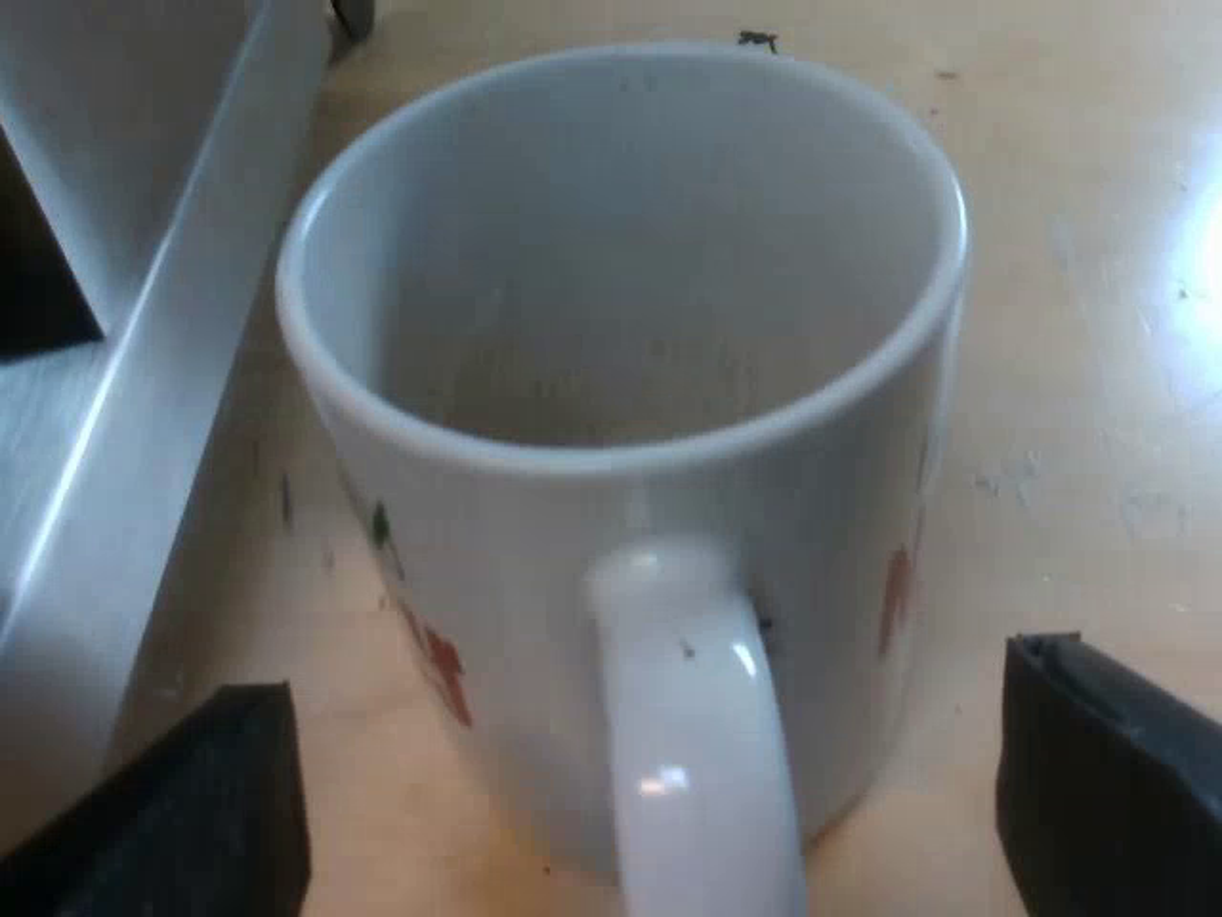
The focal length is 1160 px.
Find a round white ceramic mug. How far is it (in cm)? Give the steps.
Position in the image: (621, 304)
Endpoints: (539, 830), (655, 47)
Span in pixels = sqrt((655 - 539)^2 + (830 - 47)^2) = 792 px
Physical span: about 11.6 cm
Distance = focal length * physical span / span in pixels = 1160 * 11.6 / 792 = 17.0 cm
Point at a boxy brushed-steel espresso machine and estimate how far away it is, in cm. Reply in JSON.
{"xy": [155, 115], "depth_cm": 22.4}
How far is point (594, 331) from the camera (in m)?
0.187
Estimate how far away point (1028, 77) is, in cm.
33.2
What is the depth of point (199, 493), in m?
0.246
